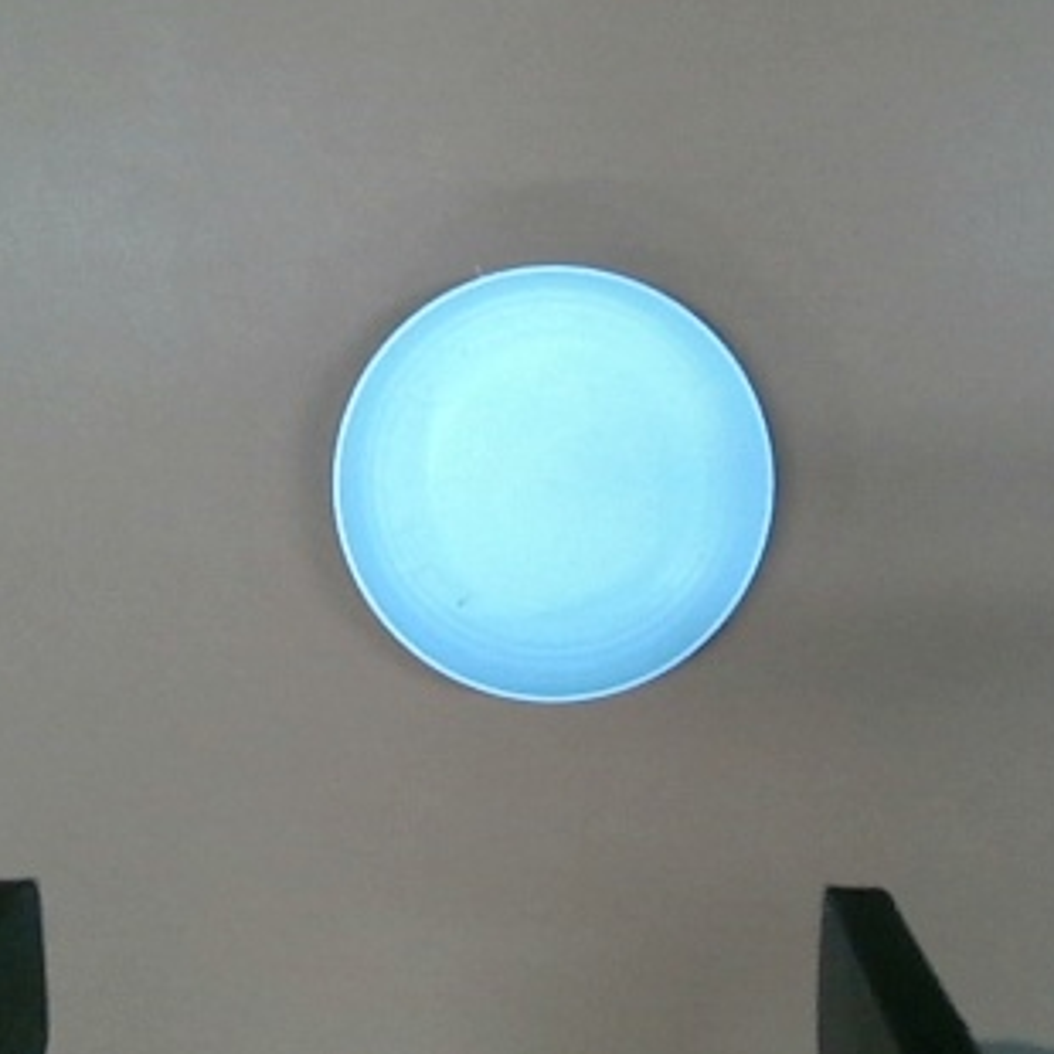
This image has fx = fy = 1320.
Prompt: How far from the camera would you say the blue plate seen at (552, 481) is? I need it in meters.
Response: The camera is 0.612 m from the blue plate seen at (552, 481).

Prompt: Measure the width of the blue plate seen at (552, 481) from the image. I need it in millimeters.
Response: roughly 200 mm

